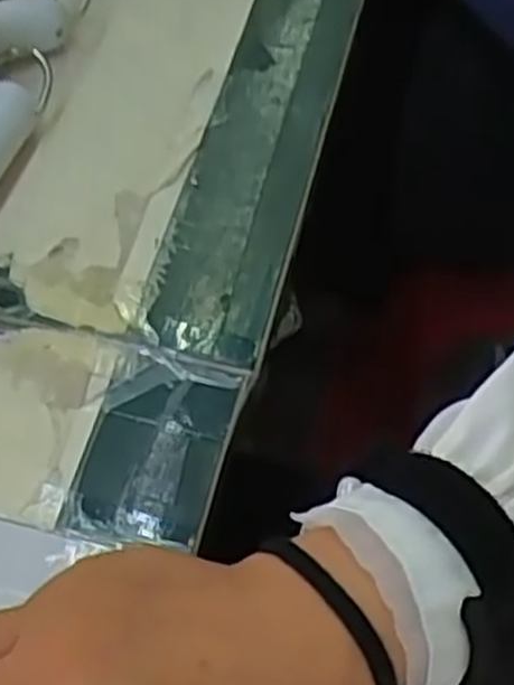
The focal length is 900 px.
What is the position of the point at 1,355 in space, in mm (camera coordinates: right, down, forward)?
(-100, 5, 346)

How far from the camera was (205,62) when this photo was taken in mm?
431

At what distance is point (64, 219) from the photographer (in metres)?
0.378

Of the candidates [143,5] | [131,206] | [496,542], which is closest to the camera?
[496,542]

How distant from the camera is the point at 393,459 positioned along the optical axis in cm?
28.9

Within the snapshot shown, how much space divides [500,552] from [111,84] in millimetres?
284

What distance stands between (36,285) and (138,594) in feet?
0.540

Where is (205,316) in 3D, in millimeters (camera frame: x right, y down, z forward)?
(-20, -10, 356)

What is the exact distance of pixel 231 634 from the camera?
233mm

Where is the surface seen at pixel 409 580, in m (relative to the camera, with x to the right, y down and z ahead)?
(0.042, 0.066, 0.247)

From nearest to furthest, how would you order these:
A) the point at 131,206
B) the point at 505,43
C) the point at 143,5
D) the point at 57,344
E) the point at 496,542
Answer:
1. the point at 496,542
2. the point at 57,344
3. the point at 131,206
4. the point at 143,5
5. the point at 505,43

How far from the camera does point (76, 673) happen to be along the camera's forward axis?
0.216 meters

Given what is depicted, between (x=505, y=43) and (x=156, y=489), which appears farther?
(x=505, y=43)

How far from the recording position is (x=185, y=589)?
0.802 feet

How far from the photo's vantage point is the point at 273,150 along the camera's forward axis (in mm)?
405

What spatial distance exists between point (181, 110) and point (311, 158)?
0.213ft

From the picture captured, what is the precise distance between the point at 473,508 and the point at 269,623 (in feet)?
0.244

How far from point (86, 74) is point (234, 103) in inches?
2.87

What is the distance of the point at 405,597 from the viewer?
24.5cm

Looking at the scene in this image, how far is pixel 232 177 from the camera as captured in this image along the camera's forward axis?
0.396 meters

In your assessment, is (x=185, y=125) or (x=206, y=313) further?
(x=185, y=125)

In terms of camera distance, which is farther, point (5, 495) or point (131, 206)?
point (131, 206)

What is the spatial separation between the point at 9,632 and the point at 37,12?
0.973 ft
